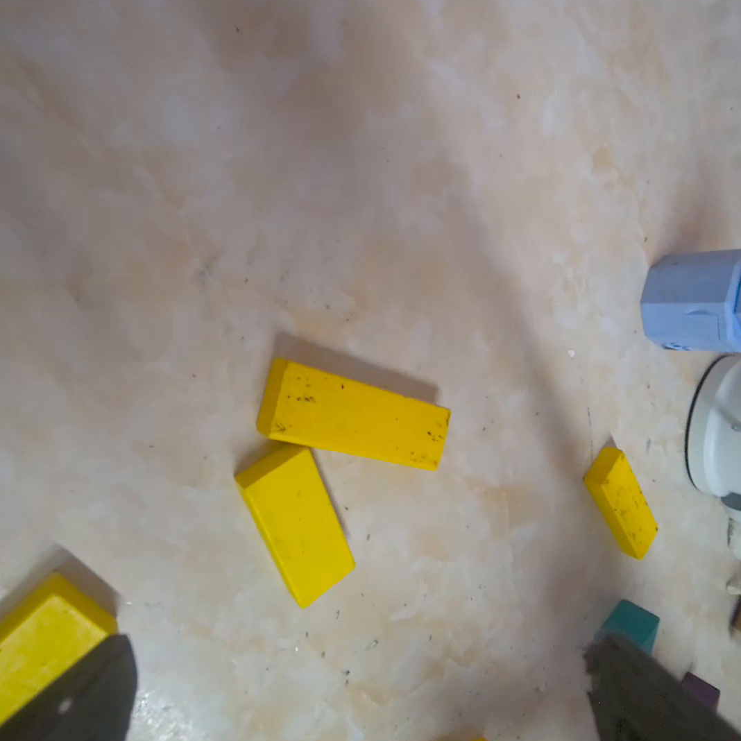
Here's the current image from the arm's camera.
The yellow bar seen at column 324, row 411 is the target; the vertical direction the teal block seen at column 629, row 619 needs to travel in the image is up.
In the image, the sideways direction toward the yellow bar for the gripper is left.
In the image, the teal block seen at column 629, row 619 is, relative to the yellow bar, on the right.
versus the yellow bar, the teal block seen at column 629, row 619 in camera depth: farther
